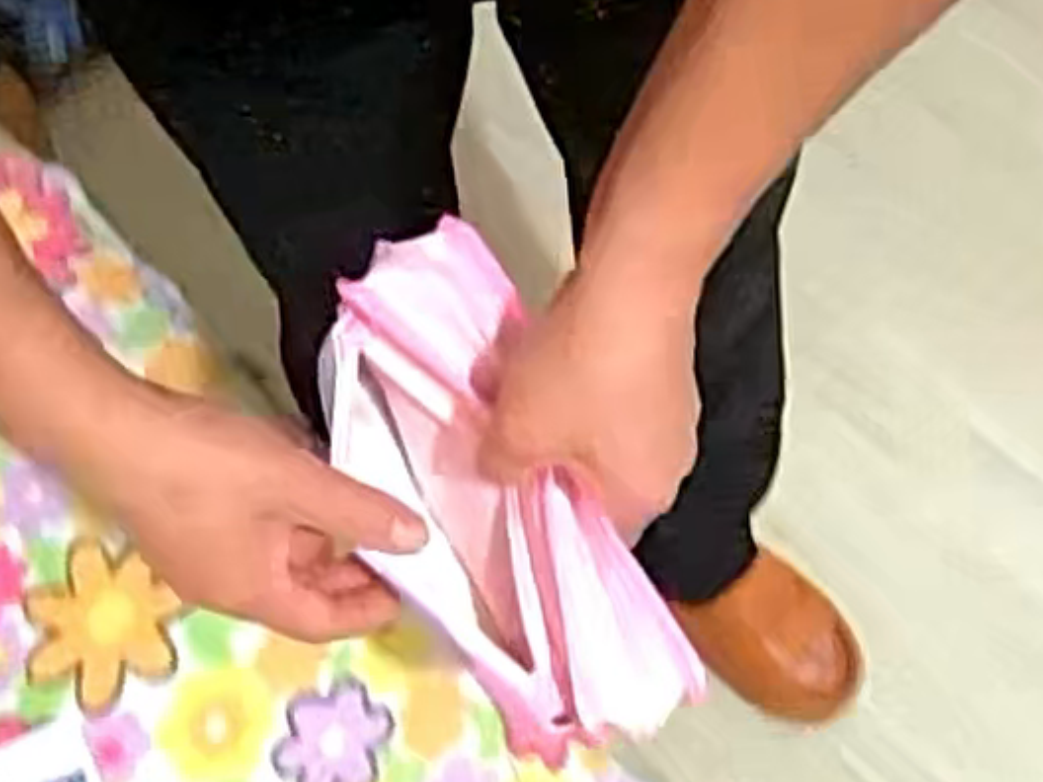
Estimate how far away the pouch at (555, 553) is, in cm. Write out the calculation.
Endpoints: (385, 244), (632, 736)
Actual span ≈ 20.5 cm
Apparent span = √((632 − 385)² + (736 − 244)²) = 551 px
Focal length ≈ 1350 px
Depth = focal length × actual span / apparent span = 1350 × 20.5 / 551 = 50.2 cm
